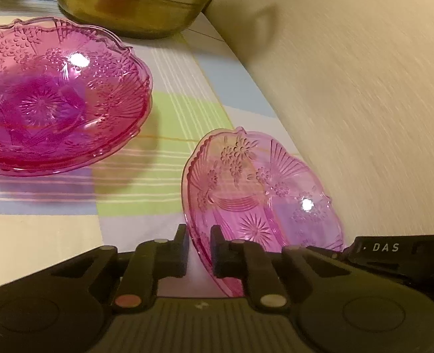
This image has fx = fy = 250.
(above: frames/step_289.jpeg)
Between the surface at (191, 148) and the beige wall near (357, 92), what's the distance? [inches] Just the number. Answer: 9.9
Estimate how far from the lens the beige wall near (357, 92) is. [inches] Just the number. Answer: 11.8
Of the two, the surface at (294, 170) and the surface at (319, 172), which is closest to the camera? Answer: surface at (294, 170)
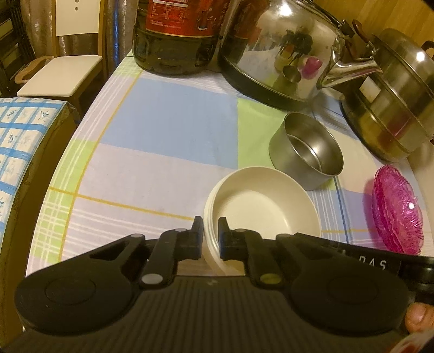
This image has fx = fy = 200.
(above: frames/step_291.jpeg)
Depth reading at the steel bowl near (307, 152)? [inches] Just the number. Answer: 12.2
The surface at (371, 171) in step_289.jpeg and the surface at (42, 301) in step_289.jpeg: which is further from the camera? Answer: surface at (371, 171) in step_289.jpeg
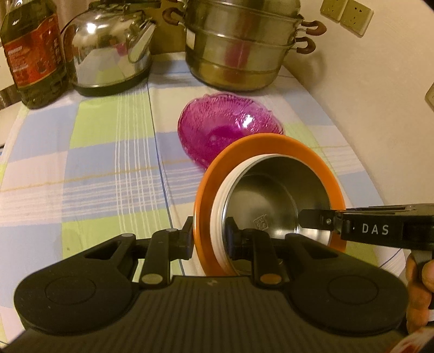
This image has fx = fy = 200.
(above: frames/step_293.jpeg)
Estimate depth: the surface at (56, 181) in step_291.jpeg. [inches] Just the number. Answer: 7.0
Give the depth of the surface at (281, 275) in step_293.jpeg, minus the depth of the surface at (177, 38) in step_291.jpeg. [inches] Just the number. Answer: -7.7
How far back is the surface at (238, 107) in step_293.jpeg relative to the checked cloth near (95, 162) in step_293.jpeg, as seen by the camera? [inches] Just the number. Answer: 2.5
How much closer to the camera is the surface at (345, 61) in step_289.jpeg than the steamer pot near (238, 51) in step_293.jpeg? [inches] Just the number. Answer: 2.5
